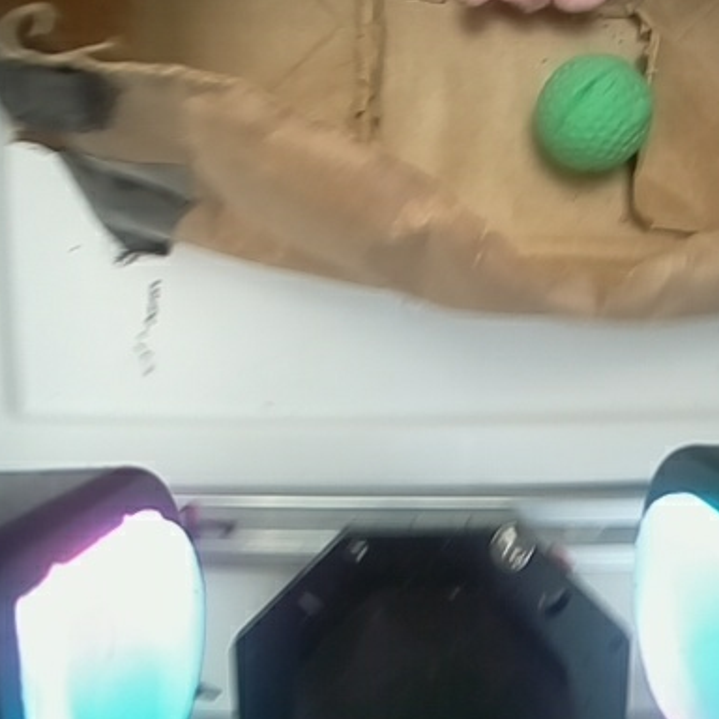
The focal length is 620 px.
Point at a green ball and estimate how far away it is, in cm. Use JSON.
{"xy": [594, 111], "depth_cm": 20.6}
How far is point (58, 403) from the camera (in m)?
0.239
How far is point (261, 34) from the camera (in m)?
0.234
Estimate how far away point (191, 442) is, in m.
0.240
